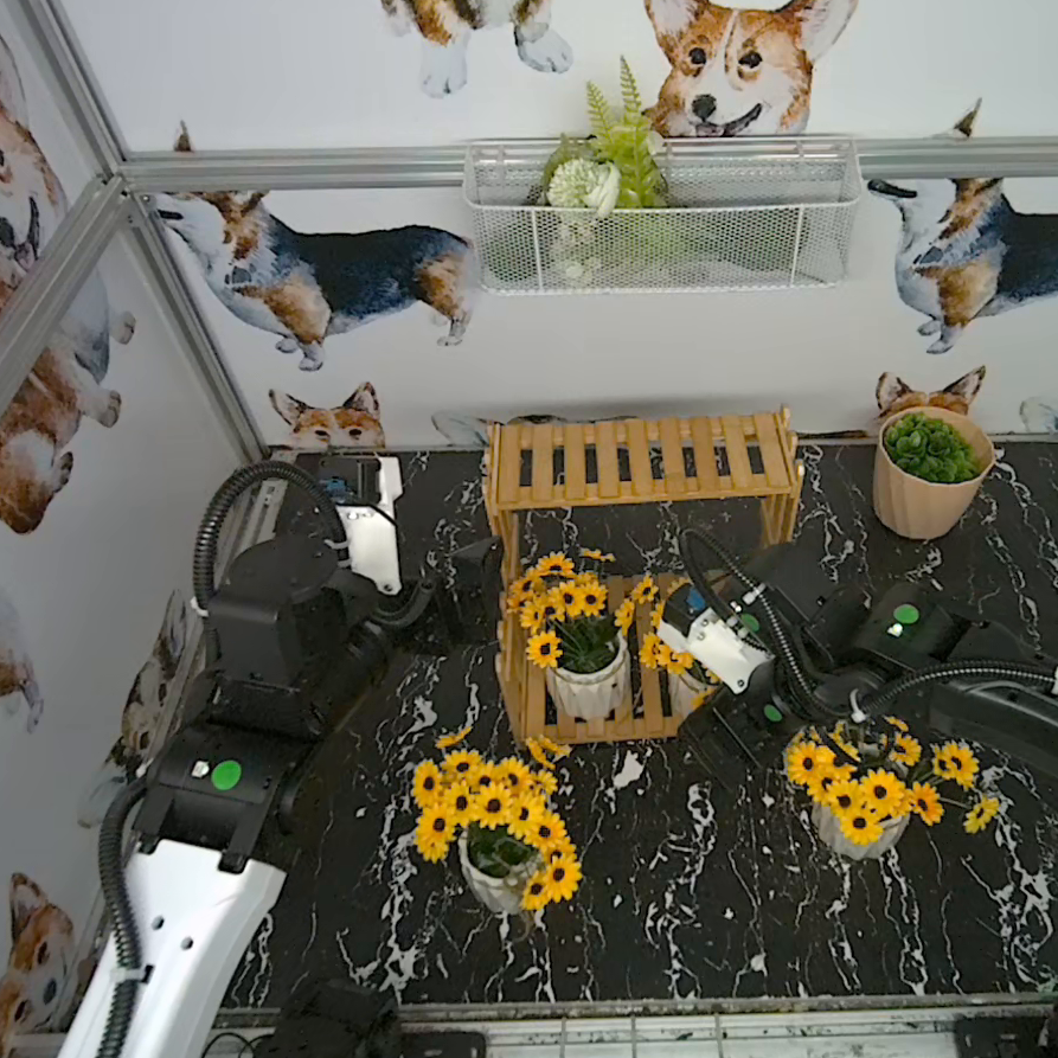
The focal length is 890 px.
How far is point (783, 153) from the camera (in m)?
0.93
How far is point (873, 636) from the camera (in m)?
0.55
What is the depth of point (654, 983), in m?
0.81
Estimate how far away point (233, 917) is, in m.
0.44
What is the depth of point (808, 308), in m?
1.12
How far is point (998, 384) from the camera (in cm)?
122.2
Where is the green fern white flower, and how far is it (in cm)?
(617, 165), 83.5 cm
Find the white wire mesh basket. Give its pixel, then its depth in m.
(767, 212), 0.860 m
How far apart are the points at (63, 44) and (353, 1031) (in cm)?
90.5
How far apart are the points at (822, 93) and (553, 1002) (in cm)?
92.4
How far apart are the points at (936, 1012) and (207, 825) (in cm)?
66.4
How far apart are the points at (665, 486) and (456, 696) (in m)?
0.37
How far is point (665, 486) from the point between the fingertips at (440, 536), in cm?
22.9
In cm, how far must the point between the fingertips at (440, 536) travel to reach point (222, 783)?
26.8
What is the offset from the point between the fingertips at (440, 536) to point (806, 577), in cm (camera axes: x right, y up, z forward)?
26.9, -2.7, -8.2
